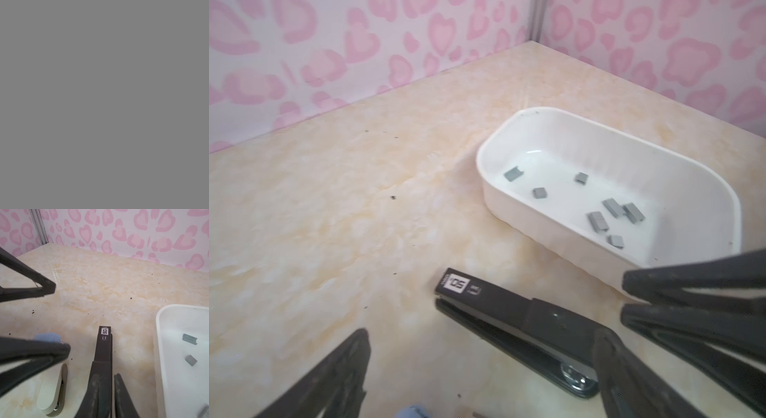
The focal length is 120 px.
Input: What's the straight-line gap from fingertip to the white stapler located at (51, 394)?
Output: 10.5 cm
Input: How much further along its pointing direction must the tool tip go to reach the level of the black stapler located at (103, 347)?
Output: 8.3 cm
